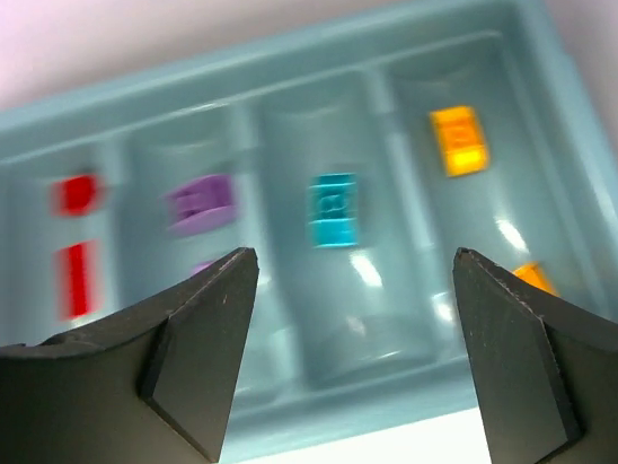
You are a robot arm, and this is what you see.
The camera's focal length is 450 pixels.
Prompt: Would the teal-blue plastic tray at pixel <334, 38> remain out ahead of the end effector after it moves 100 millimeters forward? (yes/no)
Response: yes

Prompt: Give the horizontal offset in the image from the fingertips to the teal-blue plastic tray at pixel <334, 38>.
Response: 1.7 centimeters to the left

